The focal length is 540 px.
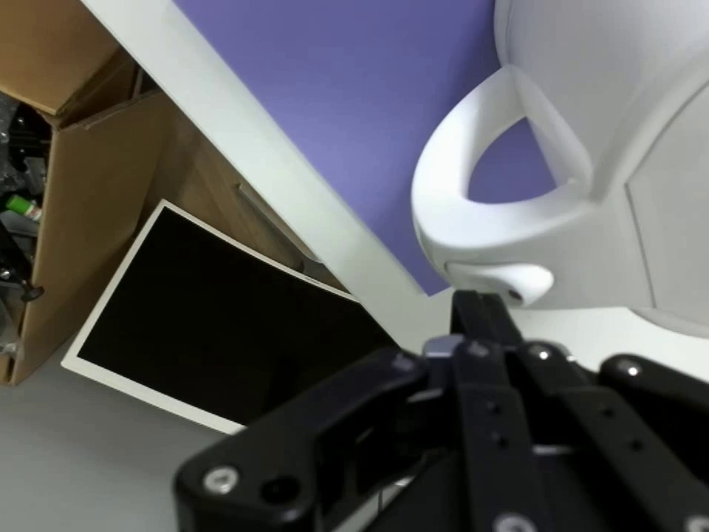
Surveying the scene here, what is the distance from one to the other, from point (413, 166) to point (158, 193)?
3.233 feet

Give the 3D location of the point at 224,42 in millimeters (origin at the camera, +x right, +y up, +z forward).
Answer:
(-71, 123, 302)

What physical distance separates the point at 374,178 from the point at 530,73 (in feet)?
0.477

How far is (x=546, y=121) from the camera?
0.199 meters

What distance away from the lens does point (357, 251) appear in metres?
0.389

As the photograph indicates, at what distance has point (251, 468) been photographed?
88mm

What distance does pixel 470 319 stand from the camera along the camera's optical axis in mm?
146

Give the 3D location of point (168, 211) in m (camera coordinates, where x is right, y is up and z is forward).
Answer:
(-0.372, 0.109, 1.106)

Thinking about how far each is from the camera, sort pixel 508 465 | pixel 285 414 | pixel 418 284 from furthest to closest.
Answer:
pixel 418 284
pixel 285 414
pixel 508 465

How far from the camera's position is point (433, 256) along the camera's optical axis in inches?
7.54

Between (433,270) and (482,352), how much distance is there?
0.890 ft

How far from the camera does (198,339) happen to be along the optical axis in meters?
0.967

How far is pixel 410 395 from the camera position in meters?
0.116

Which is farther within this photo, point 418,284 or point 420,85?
point 418,284

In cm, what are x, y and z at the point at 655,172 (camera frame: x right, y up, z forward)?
(7.8, 2.4, 13.6)

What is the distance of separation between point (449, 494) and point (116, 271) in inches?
41.85

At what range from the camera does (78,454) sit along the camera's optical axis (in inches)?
35.53

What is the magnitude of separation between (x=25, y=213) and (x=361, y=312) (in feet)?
2.197

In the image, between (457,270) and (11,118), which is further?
(11,118)

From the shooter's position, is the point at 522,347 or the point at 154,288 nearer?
the point at 522,347

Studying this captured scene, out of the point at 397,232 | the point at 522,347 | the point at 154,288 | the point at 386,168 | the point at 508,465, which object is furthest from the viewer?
the point at 154,288

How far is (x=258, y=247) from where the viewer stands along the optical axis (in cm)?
129.2

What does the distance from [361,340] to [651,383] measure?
1.075 m
